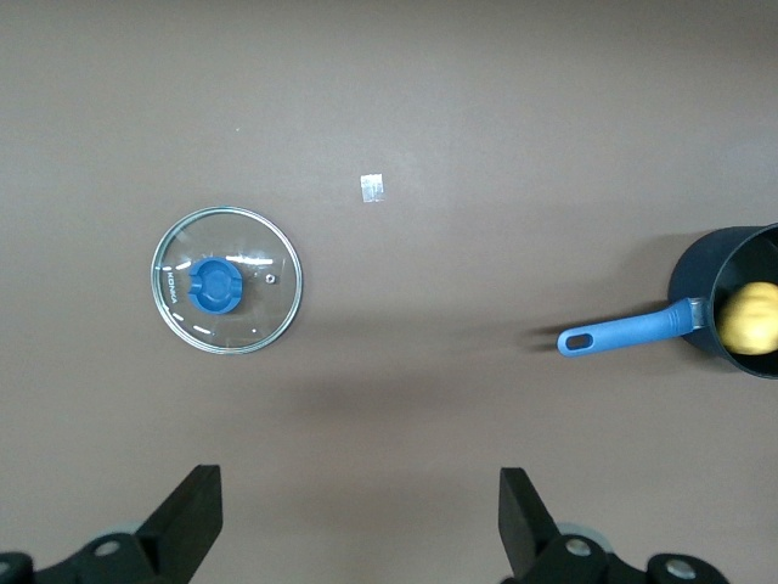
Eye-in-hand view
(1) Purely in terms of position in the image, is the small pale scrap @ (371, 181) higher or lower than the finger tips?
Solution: The small pale scrap @ (371, 181) is higher in the image.
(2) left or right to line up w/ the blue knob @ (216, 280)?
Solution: Left, no doubt.
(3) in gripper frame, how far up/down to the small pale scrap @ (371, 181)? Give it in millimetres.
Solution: It's 161 millimetres up in the gripper's frame.
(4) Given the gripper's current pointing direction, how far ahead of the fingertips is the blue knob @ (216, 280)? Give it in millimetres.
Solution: Around 346 millimetres forward.
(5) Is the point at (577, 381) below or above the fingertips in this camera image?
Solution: The point at (577, 381) appears above the fingertips in the camera image.
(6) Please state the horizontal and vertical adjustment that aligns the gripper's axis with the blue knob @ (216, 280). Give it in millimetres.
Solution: Shift 179 millimetres left and 50 millimetres up.
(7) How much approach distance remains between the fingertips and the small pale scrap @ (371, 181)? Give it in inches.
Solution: Something like 15.6 inches.
